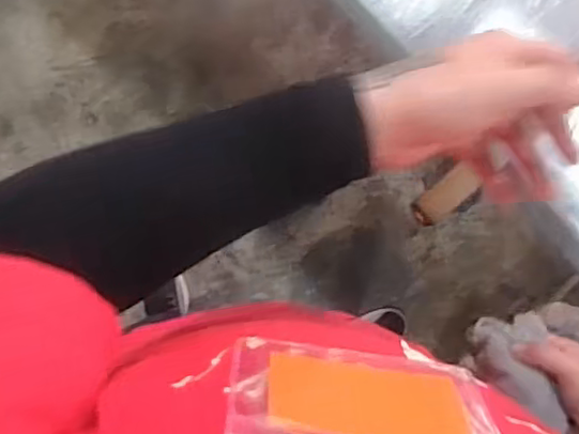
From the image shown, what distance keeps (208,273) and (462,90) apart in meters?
1.17

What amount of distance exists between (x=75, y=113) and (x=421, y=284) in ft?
2.65

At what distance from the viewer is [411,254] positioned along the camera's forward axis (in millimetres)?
1489

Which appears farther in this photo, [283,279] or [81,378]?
[283,279]

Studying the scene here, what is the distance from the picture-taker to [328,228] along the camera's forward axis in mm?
1483

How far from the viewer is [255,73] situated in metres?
1.52

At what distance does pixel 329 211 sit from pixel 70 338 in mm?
1205

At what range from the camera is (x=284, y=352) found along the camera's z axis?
29.9cm

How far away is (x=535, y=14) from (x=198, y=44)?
2.808 ft

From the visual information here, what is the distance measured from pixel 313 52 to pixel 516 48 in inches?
46.73

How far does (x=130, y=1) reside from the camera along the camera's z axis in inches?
64.64

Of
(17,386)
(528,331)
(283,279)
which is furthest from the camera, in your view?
(283,279)

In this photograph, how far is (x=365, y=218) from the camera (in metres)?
1.48

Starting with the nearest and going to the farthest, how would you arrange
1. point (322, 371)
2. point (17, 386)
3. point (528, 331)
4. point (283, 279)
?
point (17, 386)
point (322, 371)
point (528, 331)
point (283, 279)

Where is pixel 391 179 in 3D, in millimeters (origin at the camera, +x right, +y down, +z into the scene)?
(217, -80, 1485)

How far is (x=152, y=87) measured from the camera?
1498 mm

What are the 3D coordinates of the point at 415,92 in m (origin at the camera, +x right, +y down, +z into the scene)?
(0.064, -0.063, 0.354)

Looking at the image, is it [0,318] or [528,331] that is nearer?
[0,318]

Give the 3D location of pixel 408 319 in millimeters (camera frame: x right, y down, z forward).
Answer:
(257, 221, 1498)

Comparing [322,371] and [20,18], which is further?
[20,18]

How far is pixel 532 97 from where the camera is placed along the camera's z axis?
35.5 cm

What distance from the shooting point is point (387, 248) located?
1.49 m

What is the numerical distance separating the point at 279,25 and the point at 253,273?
0.54 meters
